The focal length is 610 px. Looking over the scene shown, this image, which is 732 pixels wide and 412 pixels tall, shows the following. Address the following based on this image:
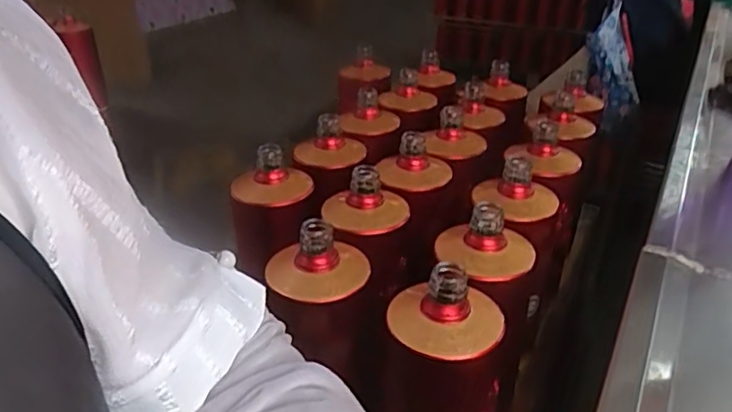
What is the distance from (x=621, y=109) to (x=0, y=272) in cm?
136.4

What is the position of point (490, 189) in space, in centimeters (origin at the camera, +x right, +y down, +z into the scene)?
(11.9, -1.6, 58.6)

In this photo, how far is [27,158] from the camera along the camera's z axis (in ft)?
0.672

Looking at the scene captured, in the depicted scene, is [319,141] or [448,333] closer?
[448,333]

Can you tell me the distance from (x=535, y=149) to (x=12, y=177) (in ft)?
1.717

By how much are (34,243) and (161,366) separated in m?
0.099

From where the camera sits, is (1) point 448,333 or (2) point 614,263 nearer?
(1) point 448,333

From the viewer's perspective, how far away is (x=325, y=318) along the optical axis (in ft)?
1.485

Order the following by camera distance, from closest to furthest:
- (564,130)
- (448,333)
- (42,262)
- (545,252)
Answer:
(42,262) < (448,333) < (545,252) < (564,130)

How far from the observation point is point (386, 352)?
446 millimetres

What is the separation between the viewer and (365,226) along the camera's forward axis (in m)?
0.533

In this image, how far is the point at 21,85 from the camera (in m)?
0.224

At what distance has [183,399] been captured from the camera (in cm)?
29.3

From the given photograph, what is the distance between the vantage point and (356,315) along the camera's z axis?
1.523ft

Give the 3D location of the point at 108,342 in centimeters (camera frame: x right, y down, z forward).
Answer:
(-9.8, 5.2, 23.3)

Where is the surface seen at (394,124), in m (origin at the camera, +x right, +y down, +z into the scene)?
(0.034, -0.098, 0.732)

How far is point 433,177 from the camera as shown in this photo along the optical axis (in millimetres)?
611

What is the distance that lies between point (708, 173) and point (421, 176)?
1.321 feet

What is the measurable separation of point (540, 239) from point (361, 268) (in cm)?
17.6

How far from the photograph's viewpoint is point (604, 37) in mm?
1340

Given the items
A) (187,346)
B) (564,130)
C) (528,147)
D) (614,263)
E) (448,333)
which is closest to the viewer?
(187,346)

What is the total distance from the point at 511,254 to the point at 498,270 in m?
0.025

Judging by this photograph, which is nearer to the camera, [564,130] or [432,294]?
[432,294]
